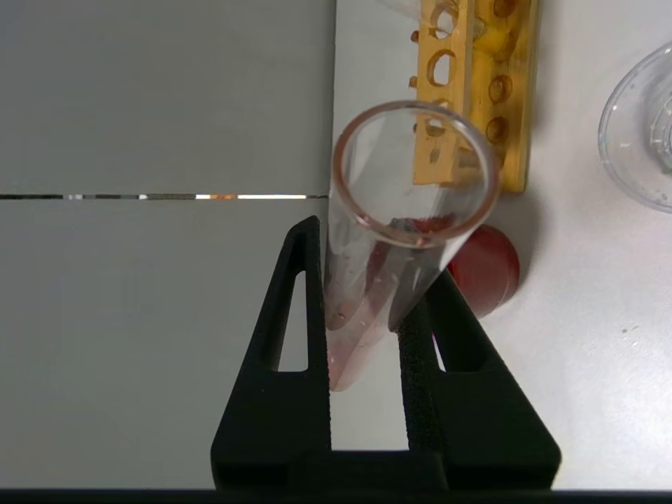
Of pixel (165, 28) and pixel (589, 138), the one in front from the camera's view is pixel (589, 138).
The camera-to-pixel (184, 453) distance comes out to 43.4 centimetres.
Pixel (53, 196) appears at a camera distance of 33.4 centimetres.
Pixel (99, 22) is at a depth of 33.7 centimetres.
